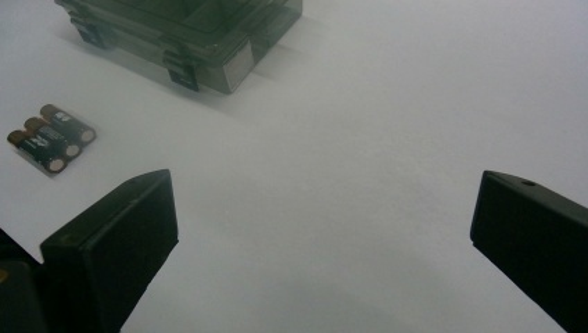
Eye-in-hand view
Ranking the spot at pixel (366,46) and the spot at pixel (186,167) by depth, the farther comes out as the spot at pixel (366,46).
Measured from the camera, the spot at pixel (373,27) is 11.3 in away.
The camera's distance to the spot at pixel (82,121) comes out to 9.7 in.
